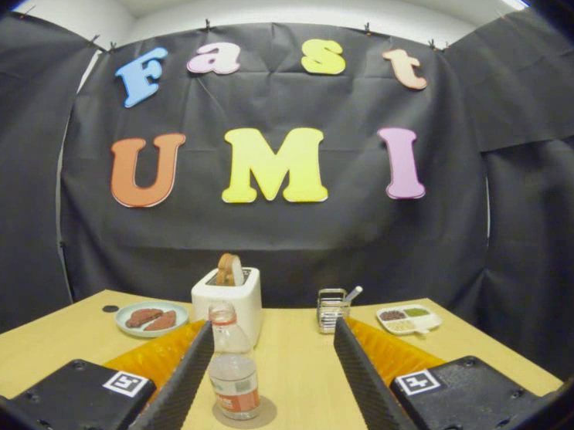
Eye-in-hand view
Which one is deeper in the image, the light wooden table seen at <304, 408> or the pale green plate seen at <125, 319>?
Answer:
the pale green plate
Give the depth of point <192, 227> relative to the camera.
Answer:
77.8cm
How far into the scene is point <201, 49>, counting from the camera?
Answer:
85.9cm
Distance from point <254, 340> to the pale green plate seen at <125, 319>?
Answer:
34.8cm
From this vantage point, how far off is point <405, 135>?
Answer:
81.8cm
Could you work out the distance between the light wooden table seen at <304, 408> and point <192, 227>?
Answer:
67.7cm
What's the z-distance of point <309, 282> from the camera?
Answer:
76.8cm
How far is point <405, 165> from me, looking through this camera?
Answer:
80.5cm
